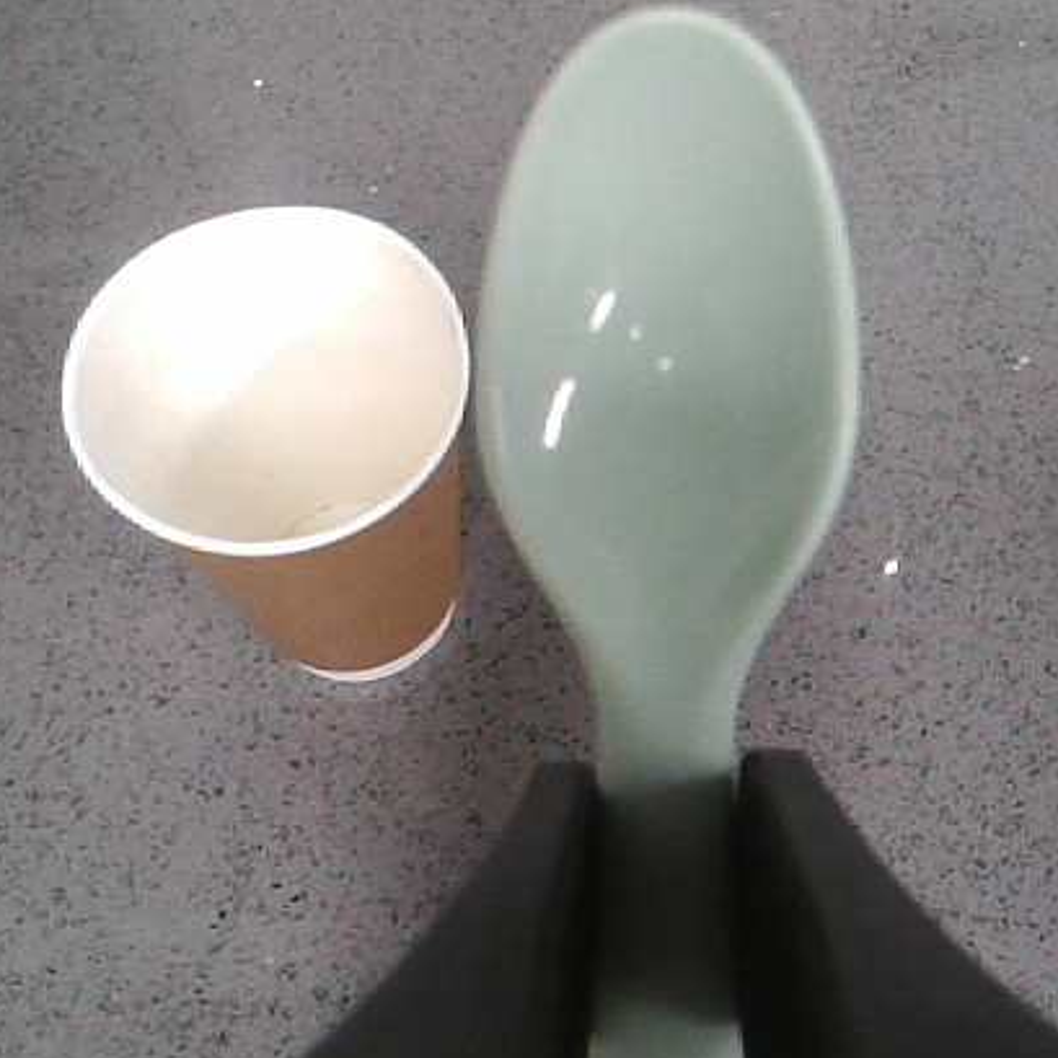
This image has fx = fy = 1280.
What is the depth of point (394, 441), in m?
0.349
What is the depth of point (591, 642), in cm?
13.0
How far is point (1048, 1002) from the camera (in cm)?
35.1
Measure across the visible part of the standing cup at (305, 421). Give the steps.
Physical size ≈ 8.3 cm
Edges: (189, 557), (438, 269)
Size in pixels = sqrt((438 - 189)^2 + (557 - 269)^2) = 381 px
